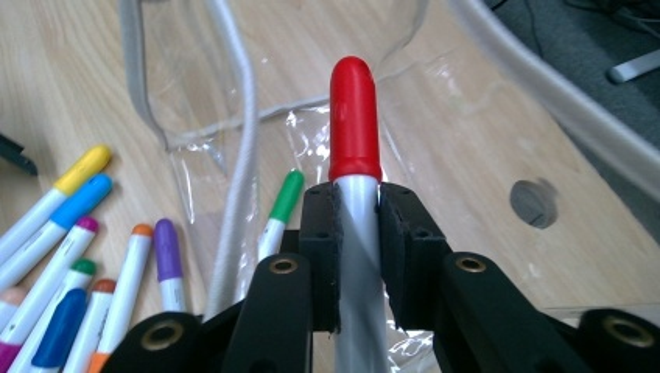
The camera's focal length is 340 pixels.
Operator: The red-capped marker at 354,129 — depth? Use centimeters. No need to be exact. Digits only.
Robot: 13
Operator: Point 72,319 — depth? Use centimeters. No need to be exact. Digits only.
Robot: 22
Operator: Point 526,151 — depth? Use centimeters. No need to be exact. Digits only.
Robot: 34
